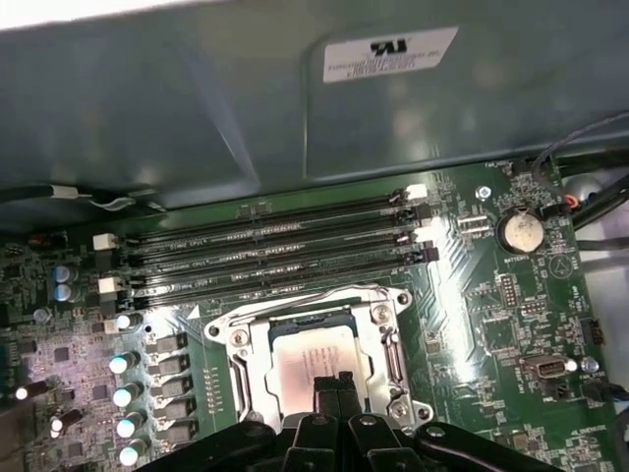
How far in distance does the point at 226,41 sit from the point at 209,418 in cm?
16.9

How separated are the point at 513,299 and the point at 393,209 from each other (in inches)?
3.00

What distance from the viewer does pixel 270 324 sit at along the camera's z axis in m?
0.188

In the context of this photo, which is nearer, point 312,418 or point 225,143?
point 312,418

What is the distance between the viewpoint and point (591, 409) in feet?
0.628

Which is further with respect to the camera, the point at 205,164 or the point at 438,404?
the point at 438,404

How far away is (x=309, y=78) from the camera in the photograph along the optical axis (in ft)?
0.320

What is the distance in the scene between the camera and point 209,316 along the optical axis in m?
0.191

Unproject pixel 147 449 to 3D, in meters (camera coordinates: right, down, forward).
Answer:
(-0.079, 0.100, 0.184)

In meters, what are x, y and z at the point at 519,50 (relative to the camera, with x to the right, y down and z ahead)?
(0.054, -0.049, 0.100)

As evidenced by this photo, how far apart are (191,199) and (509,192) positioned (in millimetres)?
164

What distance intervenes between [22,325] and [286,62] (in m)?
0.188

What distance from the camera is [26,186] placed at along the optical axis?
0.142m

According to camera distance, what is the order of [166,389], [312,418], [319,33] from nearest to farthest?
[319,33] → [312,418] → [166,389]

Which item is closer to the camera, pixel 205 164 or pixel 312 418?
pixel 312 418

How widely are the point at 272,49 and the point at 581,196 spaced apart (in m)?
0.209

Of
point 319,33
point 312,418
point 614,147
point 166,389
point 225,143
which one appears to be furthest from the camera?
point 614,147

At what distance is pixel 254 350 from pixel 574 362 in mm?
152

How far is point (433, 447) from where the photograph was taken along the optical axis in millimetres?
99

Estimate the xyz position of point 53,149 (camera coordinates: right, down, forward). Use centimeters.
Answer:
(-7.9, -2.8, 11.8)

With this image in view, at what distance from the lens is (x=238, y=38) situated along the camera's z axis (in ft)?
0.257

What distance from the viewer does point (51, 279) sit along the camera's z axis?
0.191 meters

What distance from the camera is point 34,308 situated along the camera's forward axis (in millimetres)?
190
